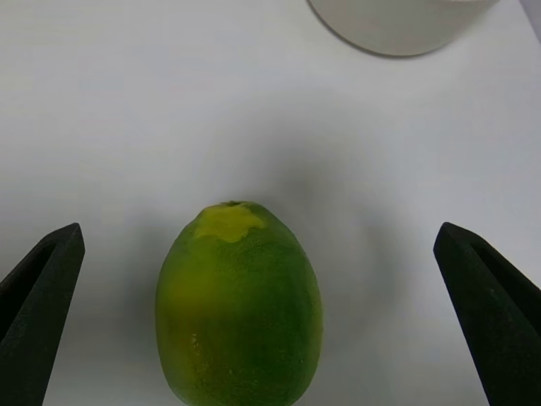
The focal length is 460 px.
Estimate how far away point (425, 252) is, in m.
0.26
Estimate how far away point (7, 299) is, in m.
0.10
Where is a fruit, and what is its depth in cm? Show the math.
Location: (237, 299)
Opposite edges: (155, 312), (321, 312)
Size in the image = 321 - 155 = 166 px
Real size ≈ 6.2 cm
Depth = focal length × real size / size in the image = 460 × 6.2 / 166 = 17.2 cm
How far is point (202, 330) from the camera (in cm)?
15.8
